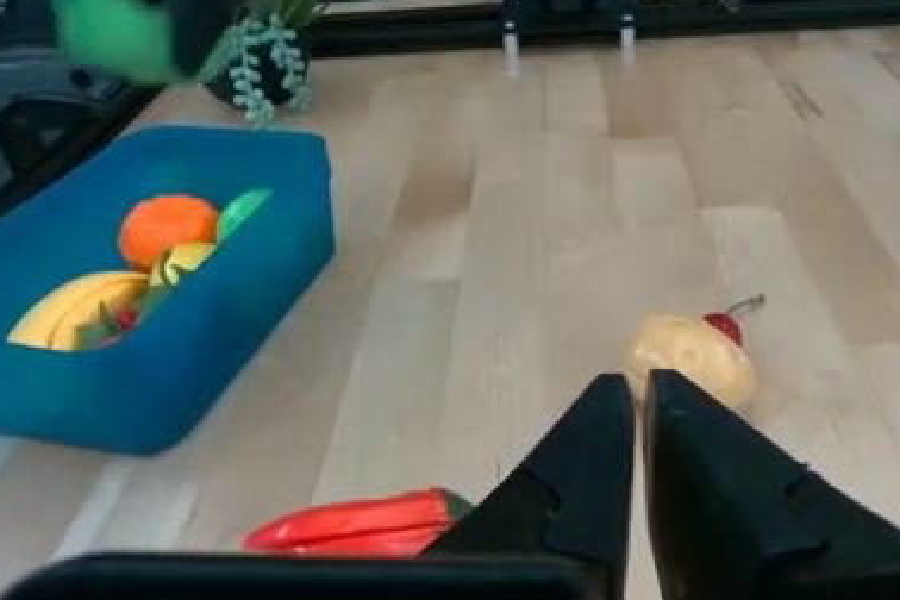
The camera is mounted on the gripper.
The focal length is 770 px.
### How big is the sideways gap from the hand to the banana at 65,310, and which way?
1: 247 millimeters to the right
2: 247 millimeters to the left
2

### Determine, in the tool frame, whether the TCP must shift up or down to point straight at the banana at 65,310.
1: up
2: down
2

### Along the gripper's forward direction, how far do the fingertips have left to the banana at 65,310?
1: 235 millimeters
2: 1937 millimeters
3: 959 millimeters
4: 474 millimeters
1

